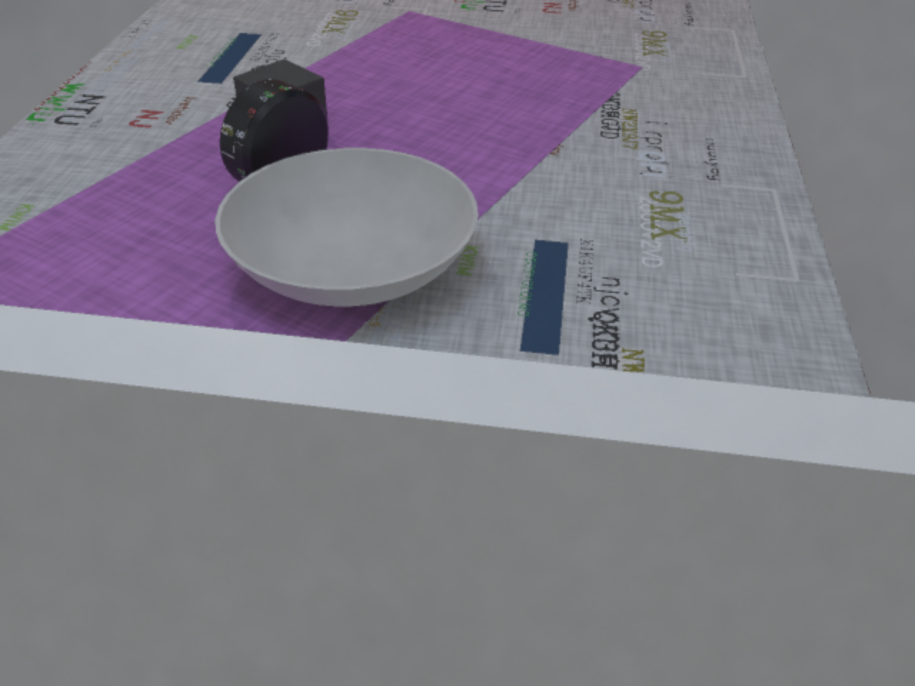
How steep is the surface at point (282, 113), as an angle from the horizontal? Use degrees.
90°
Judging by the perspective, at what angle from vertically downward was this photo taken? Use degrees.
49°
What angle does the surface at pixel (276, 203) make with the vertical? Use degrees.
42°
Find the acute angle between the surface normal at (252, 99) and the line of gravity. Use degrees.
23°
